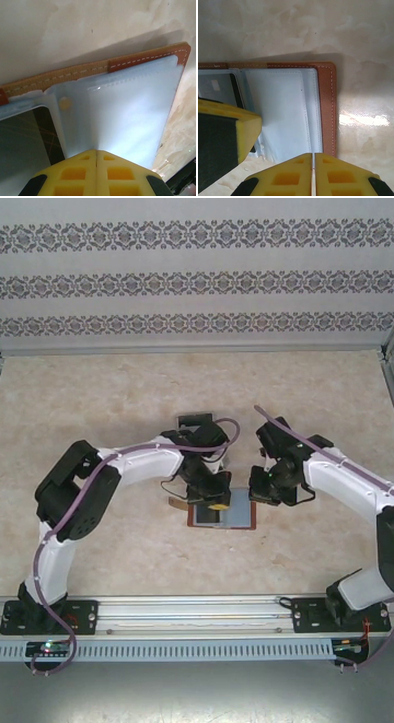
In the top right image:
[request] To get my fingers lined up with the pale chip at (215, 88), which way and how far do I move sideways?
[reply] Left: 3.7 in.
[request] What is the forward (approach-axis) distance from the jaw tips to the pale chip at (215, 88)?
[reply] 3.0 in.
